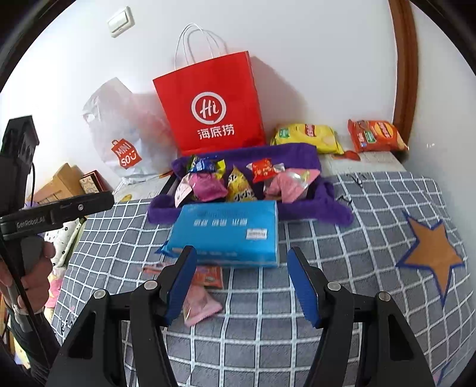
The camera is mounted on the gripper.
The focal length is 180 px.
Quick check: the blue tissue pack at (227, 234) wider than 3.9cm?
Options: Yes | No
Yes
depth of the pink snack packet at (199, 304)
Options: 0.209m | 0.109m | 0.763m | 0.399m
0.209m
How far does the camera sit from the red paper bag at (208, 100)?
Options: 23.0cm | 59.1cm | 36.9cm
36.9cm
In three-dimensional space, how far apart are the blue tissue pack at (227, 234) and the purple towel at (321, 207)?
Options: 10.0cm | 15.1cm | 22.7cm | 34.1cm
15.1cm
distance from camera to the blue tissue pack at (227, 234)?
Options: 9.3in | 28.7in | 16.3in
9.3in
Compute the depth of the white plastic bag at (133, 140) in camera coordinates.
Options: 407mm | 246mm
407mm
